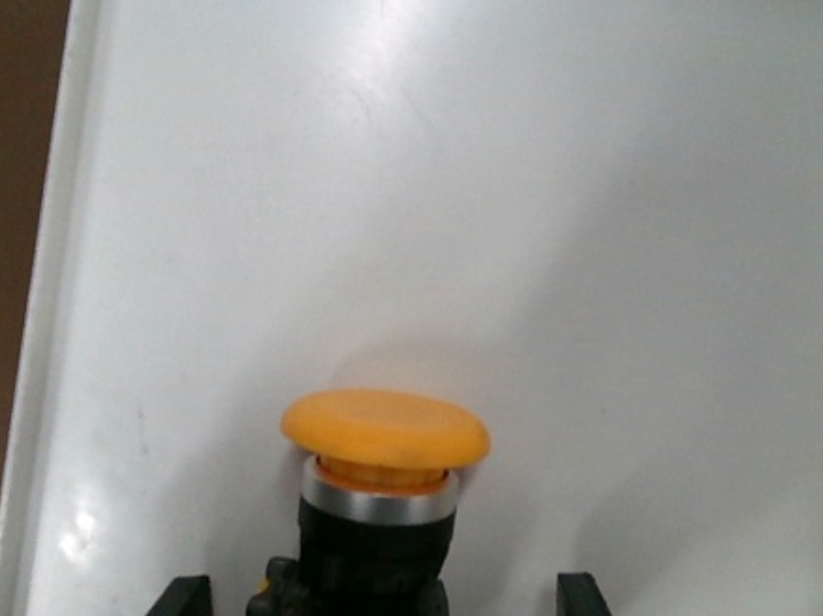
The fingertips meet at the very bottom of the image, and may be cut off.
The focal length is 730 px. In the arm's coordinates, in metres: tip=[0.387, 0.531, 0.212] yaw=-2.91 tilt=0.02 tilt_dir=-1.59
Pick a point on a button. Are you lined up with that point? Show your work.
Button: pixel (376, 538)
Going straight down, the gripper lands at: (382, 598)
Offset right in the picture: about 0.002 m
Offset up in the picture: about 0.028 m
Picture right, in the arm's axes = (cos(yaw), sin(yaw)) = (cos(-2.91), sin(-2.91)) = (-0.973, -0.230)
Picture up, in the arm's axes = (-sin(yaw), cos(yaw)) = (0.230, -0.973)
Move = offset right * picture right + offset up * picture up = 0.002 * (-0.973, -0.230) + 0.028 * (0.230, -0.973) = (0.004, -0.028) m
Goal = tip + move = (0.387, 0.531) + (0.004, -0.028) = (0.391, 0.503) m
Distance to move = sqrt(0.004^2 + (-0.028)^2) = 0.028 m
Lined up (within 0.02 m)? 0.028 >= 0.02, so no
